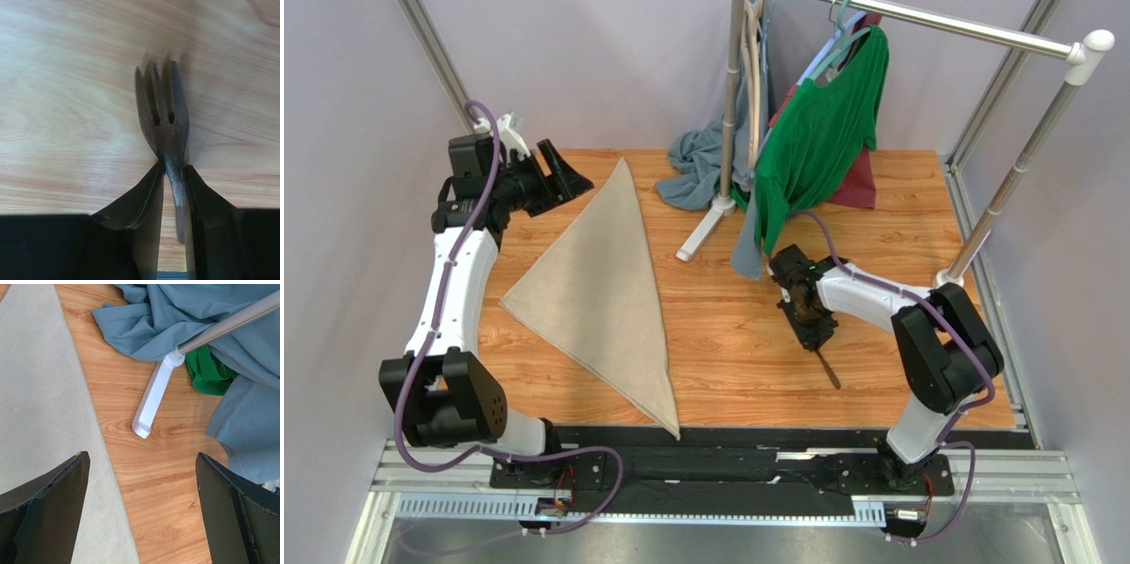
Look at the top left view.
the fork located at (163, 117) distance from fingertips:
4.0 cm.
